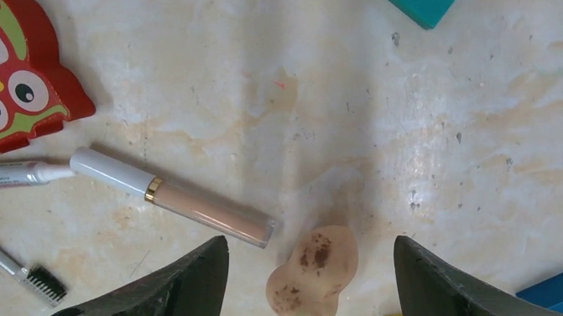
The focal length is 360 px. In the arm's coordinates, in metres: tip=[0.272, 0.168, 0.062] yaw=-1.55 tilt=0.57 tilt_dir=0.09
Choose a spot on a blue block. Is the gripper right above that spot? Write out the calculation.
Blue block: at (561, 294)
Spot straight below the gripper: (316, 204)
Offset right in the image ≈ 0.134 m
Offset up in the image ≈ -0.045 m
Image right, in the arm's axes = (cos(yaw), sin(yaw)) = (cos(-1.55), sin(-1.55)) = (0.021, -1.000)
Image up, in the arm's axes = (-sin(yaw), cos(yaw)) = (1.000, 0.021)
Move = offset right * image right + offset up * image up = 0.134 * (0.021, -1.000) + (-0.045) * (1.000, 0.021) = (-0.042, -0.135) m
New position = tip + move = (0.272, 0.168) + (-0.042, -0.135) = (0.230, 0.033) m
Length of the move = sqrt((-0.042)^2 + (-0.135)^2) = 0.141 m
Lined up (within 0.02 m)? 0.141 >= 0.02, so no
